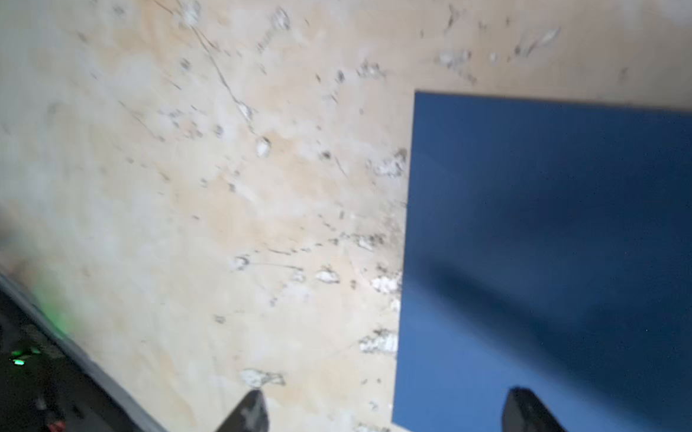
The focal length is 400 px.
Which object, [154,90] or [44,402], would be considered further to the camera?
[44,402]

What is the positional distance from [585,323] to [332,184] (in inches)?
3.29

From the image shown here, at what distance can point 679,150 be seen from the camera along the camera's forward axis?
0.273 ft

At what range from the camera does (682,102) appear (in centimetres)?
8.1

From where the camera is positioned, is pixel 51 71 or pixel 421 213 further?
pixel 51 71

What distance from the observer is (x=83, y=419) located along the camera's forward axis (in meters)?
0.265

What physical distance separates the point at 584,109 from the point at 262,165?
0.107 meters

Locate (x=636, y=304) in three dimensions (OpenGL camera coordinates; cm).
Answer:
(7.2, -2.0, -9.5)

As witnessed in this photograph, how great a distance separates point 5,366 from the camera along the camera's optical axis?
0.283 metres

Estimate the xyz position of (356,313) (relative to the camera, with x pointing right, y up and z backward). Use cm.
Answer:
(0.5, -3.2, -14.4)

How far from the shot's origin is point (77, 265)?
0.250 meters

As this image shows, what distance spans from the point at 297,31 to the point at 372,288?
0.276ft

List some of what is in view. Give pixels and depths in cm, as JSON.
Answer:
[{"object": "navy envelope", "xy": [651, 220], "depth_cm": 8.9}]

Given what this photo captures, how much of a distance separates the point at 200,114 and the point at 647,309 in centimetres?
16.1

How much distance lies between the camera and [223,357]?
193 millimetres

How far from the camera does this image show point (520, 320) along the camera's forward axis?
0.112 meters

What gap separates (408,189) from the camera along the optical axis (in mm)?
121

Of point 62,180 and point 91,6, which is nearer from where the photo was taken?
point 91,6
